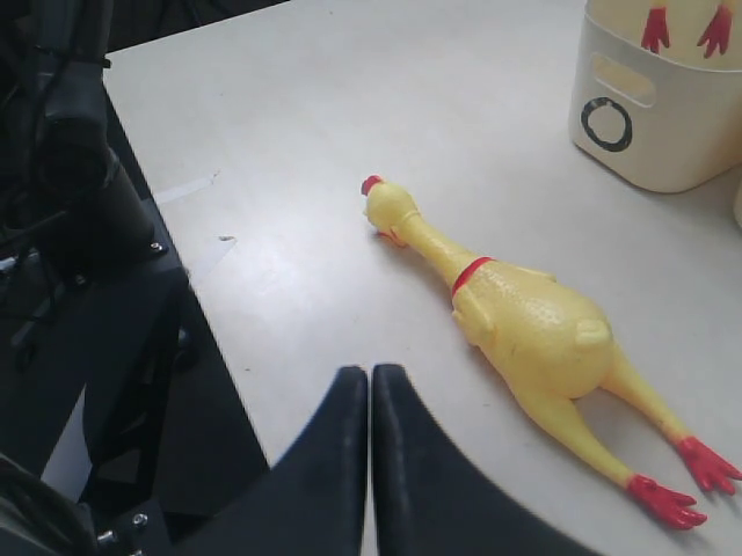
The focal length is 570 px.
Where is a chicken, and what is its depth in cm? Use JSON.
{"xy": [547, 338], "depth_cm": 39.3}
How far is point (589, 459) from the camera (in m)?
0.391
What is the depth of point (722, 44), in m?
0.555
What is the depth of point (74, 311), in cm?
51.3
